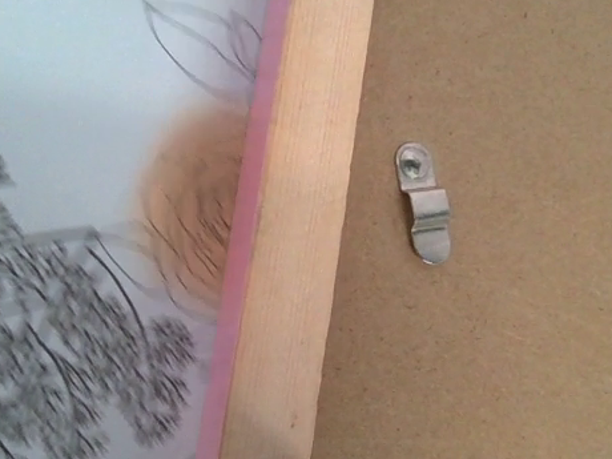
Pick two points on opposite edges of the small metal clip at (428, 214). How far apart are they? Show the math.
True size: about 2.5 cm
Edges: (412, 143), (440, 264)
Size in the image = sqrt((440 - 412)^2 + (264 - 143)^2) = 124 px
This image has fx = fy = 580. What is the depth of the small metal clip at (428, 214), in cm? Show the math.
Depth = focal length * true size / size in the image = 580 * 2.5 / 124 = 11.7 cm
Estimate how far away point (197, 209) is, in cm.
11.0
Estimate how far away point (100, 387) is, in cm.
10.5
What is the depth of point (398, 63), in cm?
11.6
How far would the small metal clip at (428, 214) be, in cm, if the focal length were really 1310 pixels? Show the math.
Depth = focal length * true size / size in the image = 1310 * 2.5 / 124 = 26.4 cm
